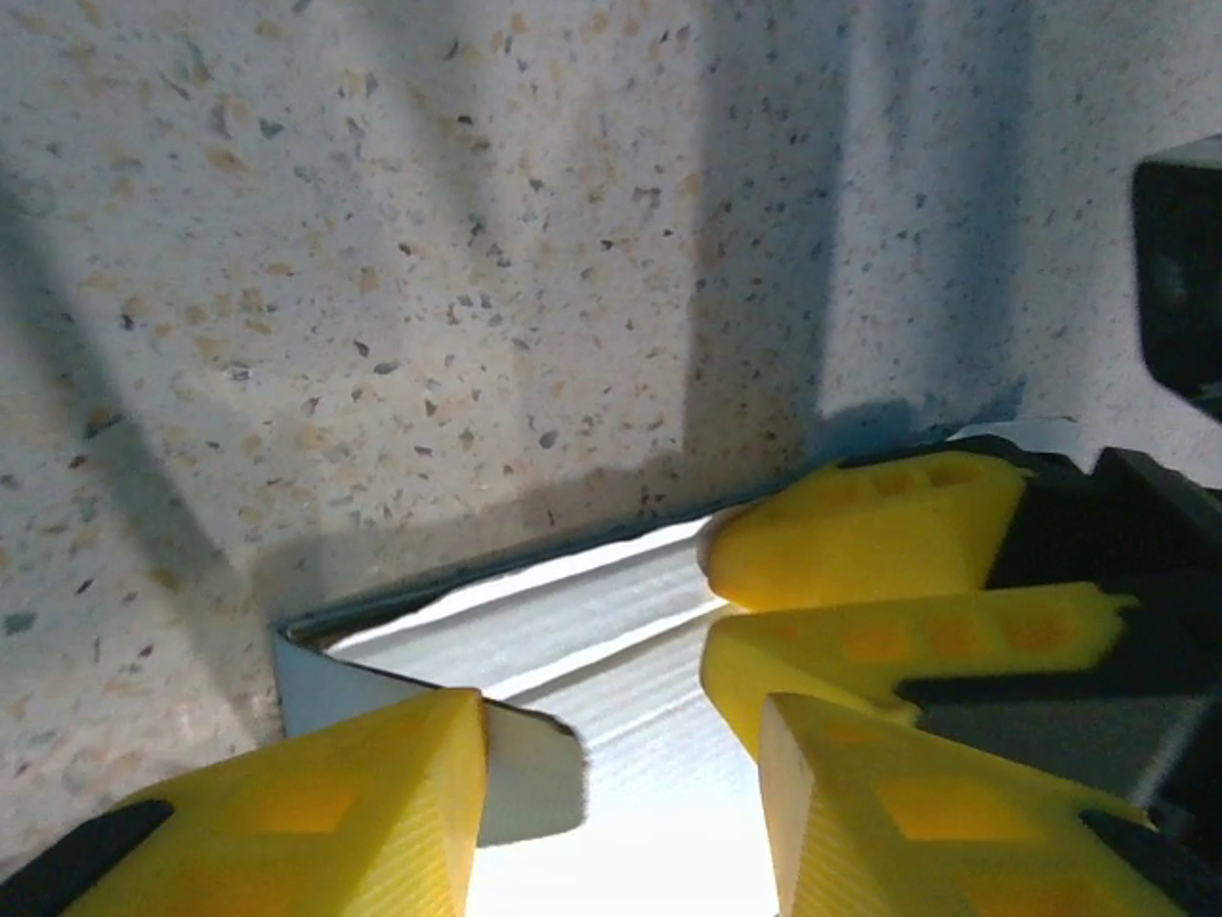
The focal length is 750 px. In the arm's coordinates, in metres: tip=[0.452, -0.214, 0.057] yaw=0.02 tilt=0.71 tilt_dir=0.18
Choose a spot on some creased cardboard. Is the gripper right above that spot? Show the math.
Creased cardboard: at (573, 660)
Spot straight below the gripper: (456, 594)
Gap right in the picture ≈ 0.025 m
Gap up in the picture ≈ -0.023 m
Picture right, in the arm's axes = (cos(yaw), sin(yaw)) = (cos(0.02), sin(0.02)) = (1.000, 0.020)
Picture up, in the arm's axes = (-sin(yaw), cos(yaw)) = (-0.020, 1.000)
Move = gap right × picture right + gap up × picture up = 0.025 × (1.000, 0.020) + (-0.023) × (-0.020, 1.000) = (0.025, -0.022) m
Target = tip + move = (0.452, -0.214) + (0.025, -0.022) = (0.477, -0.236) m
Length of the move = √(0.025² + (-0.022)²) = 0.033 m
Lined up (within 0.02 m)? 0.033 ≥ 0.02, so no
